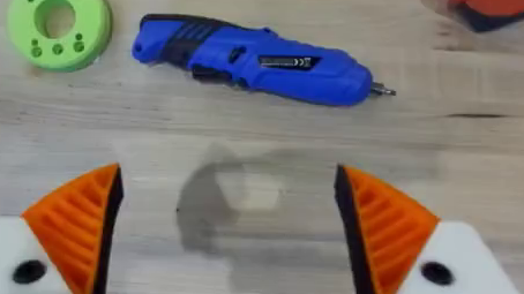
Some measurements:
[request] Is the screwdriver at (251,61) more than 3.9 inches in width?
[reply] No.
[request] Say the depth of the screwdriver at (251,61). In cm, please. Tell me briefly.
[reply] The screwdriver at (251,61) is at a depth of 34.4 centimetres.
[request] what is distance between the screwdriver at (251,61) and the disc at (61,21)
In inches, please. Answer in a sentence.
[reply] The actual distance between the screwdriver at (251,61) and the disc at (61,21) is close to 7.3 inches.
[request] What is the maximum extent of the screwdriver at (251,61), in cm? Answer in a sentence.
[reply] Measured end to end, the screwdriver at (251,61) is approximately 21.8 centimetres.
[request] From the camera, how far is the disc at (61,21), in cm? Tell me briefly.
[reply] The depth of the disc at (61,21) is 39.1 centimetres.
